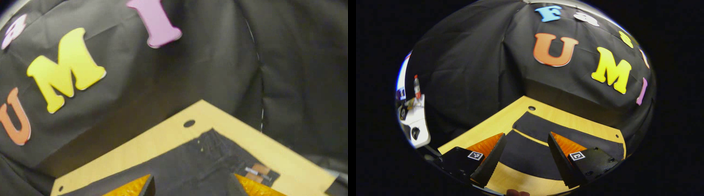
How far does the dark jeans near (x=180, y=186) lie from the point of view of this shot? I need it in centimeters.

35

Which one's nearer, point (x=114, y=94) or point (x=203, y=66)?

point (x=114, y=94)

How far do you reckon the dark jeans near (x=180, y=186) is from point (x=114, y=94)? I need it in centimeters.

47

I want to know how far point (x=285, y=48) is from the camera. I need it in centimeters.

62

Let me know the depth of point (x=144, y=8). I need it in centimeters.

57

